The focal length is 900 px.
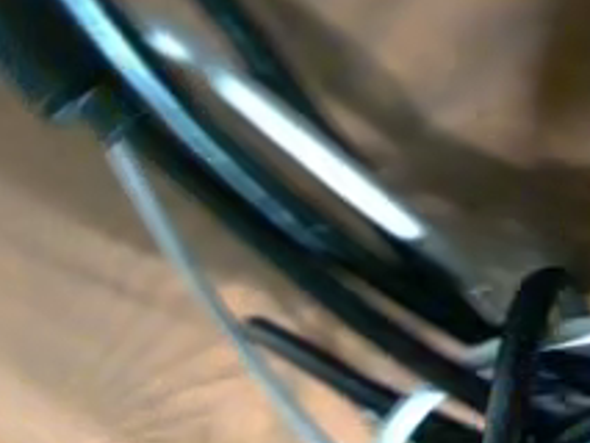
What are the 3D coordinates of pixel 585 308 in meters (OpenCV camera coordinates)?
(0.038, 0.011, 0.113)

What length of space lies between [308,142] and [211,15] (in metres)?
0.02

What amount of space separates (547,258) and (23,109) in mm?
113

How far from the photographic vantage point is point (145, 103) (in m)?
0.14

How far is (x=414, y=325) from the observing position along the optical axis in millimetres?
140

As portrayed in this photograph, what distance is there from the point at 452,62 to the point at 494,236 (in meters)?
0.03

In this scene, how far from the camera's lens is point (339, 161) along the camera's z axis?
4.80 inches

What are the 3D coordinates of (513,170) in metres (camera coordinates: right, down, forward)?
(0.025, -0.006, 0.101)

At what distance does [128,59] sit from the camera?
129mm

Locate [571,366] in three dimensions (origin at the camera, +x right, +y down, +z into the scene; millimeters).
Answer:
(36, 19, 113)

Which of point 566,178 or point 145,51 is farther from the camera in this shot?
point 145,51

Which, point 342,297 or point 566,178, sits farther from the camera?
point 342,297

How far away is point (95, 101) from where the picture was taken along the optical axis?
0.14 meters

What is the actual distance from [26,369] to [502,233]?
37.2 cm

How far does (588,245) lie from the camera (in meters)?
0.10

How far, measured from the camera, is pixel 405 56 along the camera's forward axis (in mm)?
98

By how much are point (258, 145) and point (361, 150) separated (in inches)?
0.74

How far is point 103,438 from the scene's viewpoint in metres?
0.47

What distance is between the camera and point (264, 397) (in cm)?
24.0
